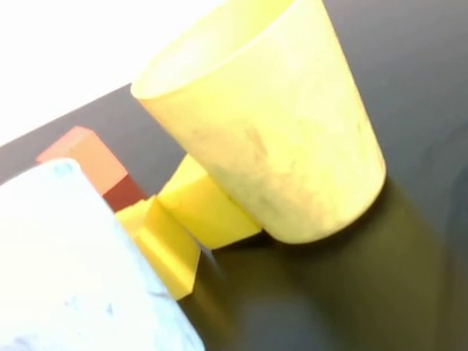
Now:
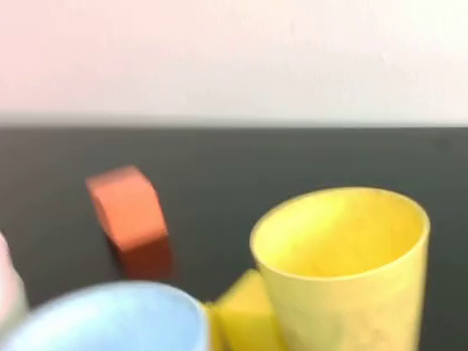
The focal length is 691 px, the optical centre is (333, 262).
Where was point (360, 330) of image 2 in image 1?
[283, 128]
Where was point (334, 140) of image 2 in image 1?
hidden
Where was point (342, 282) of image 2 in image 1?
[224, 71]
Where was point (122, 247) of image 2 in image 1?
hidden
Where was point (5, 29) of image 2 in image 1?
out of view
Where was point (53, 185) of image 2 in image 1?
hidden
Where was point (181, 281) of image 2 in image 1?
hidden
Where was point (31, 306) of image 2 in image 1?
hidden
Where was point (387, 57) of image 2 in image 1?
out of view
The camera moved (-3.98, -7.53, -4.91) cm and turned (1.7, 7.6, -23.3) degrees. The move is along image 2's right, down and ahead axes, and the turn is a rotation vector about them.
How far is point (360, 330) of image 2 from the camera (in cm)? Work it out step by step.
Match in image 1: (283, 128)
Lens distortion: small
With the camera's turn undone = (283, 128) rotated by (-1.7, -7.6, 23.3) degrees = (246, 120)
Disparity in y = 120 - 330 = -210 px
Pixels from centre = 120 - 262 = -142 px
Depth = (focal length × move down - pixels from centre × move ahead) / disparity = (691 × (-7.53) - (-142) × (-4.91)) / (-210) = (-5203.23 - 697.22) / (-210) = -5900.45 / (-210) = 28.1 cm
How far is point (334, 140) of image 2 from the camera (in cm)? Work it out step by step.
Match in image 1: hidden, so can't triangulate
Depth by eye ≈ 56.3 cm
